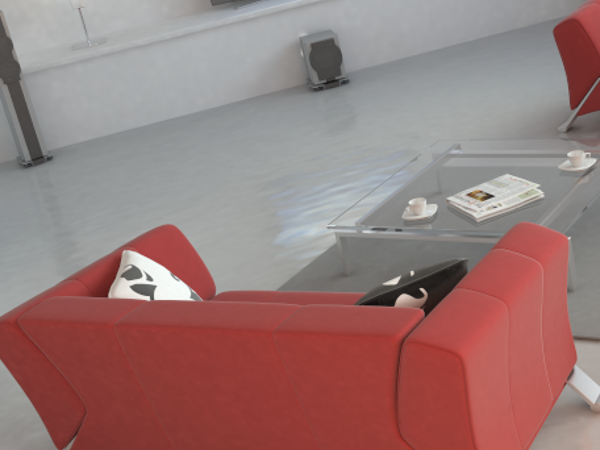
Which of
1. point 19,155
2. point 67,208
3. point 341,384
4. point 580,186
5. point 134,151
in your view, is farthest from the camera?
point 19,155

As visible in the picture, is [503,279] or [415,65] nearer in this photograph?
[503,279]

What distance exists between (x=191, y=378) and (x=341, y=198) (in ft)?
9.65

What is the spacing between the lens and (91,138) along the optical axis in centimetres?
897

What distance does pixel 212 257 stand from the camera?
20.0 ft

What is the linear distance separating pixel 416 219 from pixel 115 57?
4.34 meters

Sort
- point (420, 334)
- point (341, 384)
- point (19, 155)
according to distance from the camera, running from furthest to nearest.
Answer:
point (19, 155)
point (341, 384)
point (420, 334)

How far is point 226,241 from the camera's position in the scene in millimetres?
6277

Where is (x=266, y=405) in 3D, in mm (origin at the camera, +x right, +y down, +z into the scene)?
(-100, 550, 3592)

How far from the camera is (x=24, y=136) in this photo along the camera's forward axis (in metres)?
8.55

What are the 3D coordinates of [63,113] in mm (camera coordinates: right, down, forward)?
(-1758, -834, 8883)

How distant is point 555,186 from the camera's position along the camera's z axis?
5.12 metres

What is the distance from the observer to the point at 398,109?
25.8 ft

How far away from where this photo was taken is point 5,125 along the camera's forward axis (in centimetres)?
884

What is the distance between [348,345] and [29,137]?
577 cm

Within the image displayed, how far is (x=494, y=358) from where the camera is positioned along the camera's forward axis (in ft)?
10.8

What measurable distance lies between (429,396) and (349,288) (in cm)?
210

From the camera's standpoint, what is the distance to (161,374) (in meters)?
3.73

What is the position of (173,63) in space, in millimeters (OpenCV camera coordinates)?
(-954, -1220, 8897)

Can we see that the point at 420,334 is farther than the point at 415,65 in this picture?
No

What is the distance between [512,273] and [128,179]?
4633 mm

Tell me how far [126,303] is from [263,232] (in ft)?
8.08
